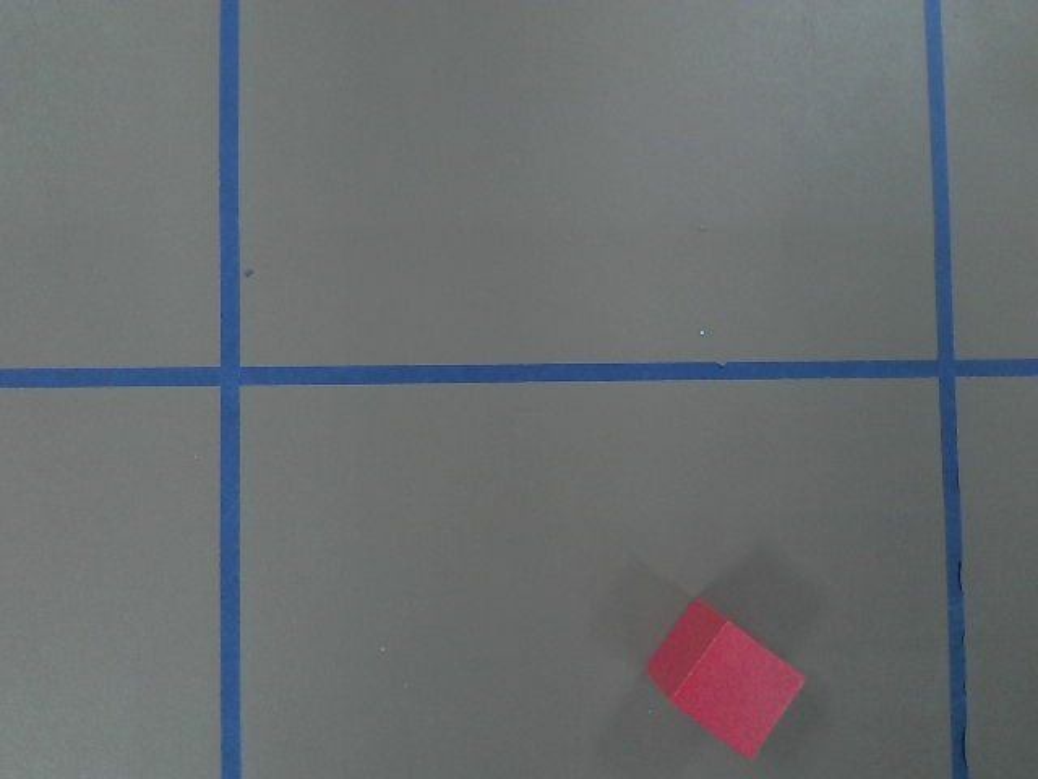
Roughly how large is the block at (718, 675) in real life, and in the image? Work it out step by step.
Real size ≈ 6.7 cm
Edges: (667, 638), (778, 719)
Size in the image = √((778 − 667)² + (719 − 638)²) = 137 px
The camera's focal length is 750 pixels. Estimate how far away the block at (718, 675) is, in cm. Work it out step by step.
Depth = focal length × real size / size in the image = 750 × 6.7 / 137 = 36.7 cm
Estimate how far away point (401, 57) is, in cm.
41.5
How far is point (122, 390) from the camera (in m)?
0.397
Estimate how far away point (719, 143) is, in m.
0.429
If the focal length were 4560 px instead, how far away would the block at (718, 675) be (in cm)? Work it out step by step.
Depth = focal length × real size / size in the image = 4560 × 6.7 / 137 = 223.0 cm
